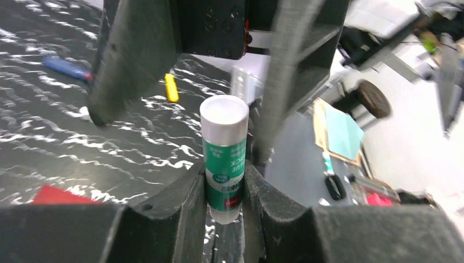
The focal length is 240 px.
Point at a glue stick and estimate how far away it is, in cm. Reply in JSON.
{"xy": [222, 108], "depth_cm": 9.1}
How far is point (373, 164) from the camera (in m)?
2.415
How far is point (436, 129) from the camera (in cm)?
204.7
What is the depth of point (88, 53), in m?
0.560
